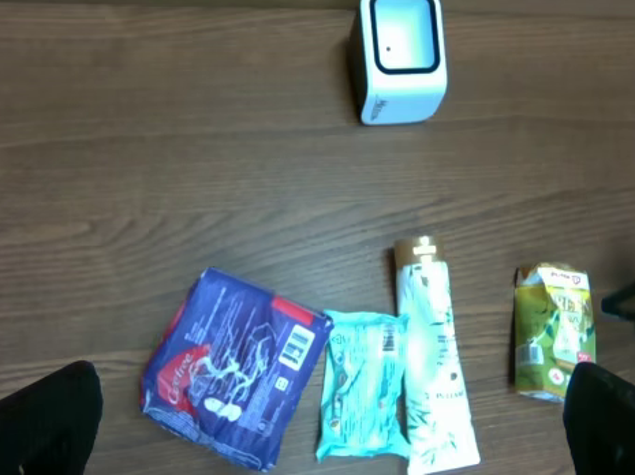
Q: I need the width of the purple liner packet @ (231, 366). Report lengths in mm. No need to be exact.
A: ~118mm
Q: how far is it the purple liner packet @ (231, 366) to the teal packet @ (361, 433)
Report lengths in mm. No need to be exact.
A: ~128mm
